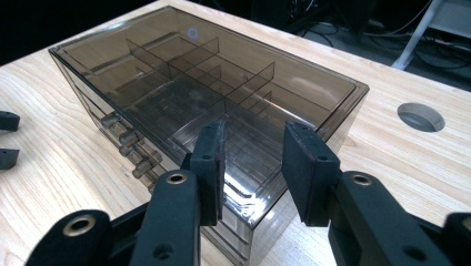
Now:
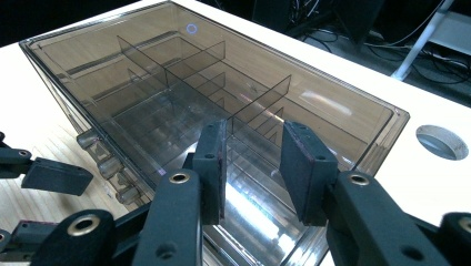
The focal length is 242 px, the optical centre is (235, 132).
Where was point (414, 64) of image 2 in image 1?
[417, 51]
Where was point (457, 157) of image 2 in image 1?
[436, 130]
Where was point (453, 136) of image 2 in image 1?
[433, 112]
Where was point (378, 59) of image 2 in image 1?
[379, 48]
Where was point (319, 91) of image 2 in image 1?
[298, 74]
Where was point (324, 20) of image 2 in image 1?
[324, 13]
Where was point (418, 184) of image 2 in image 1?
[396, 154]
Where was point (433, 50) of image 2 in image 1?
[436, 36]
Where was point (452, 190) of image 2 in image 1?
[427, 157]
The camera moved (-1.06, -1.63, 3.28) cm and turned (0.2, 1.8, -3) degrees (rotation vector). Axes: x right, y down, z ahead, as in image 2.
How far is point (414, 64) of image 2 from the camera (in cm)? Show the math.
Same point in image 1: (417, 51)
Lens distortion: small
With the camera's turn undone = (417, 51) rotated by (-0.2, -1.8, 3) degrees = (409, 63)
Parallax in x = 409 − 414 = -5 px, too small to triangulate
Estimated depth ≈ 152.4 cm
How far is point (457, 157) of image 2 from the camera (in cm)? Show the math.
Same point in image 1: (436, 130)
Lens distortion: small
With the camera's turn undone = (436, 130) rotated by (-0.2, -1.8, 3) degrees = (423, 141)
Parallax in x = 423 − 457 = -34 px
Pixels from centre = 423 − 235 = 188 px
Depth = (focal length × move right − pixels from centre × move ahead) ÷ parallax = (242 × (-1.06) − 188 × 3.28) ÷ (-34) = (-256.52 − 616.64) ÷ (-34) = -873.16 ÷ (-34) = 25.7 cm
